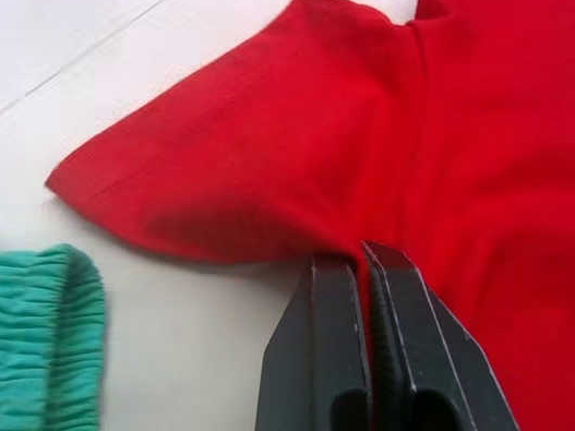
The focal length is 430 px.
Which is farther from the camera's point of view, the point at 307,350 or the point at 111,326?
the point at 111,326

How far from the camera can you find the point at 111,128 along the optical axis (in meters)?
0.138

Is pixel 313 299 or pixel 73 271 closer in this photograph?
pixel 313 299

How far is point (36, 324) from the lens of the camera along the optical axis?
94mm

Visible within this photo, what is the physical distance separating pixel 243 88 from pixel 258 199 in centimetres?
5.9

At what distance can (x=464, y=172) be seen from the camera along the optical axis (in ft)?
0.360

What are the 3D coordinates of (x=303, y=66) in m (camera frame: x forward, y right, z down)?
(0.137, 0.005, -0.048)

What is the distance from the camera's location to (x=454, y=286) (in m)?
0.091

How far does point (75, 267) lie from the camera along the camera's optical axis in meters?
0.109

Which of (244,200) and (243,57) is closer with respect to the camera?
(244,200)

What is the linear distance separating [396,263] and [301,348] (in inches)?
0.98

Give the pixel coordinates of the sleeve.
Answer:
(228,168)

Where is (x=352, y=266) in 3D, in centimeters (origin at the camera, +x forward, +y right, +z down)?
(7.7, 1.2, 0.9)

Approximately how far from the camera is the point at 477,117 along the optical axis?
0.122 meters

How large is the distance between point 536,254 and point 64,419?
0.108m

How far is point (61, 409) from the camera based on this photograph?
90 millimetres

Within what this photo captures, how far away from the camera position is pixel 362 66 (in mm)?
134

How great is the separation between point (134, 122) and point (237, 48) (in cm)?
4.6
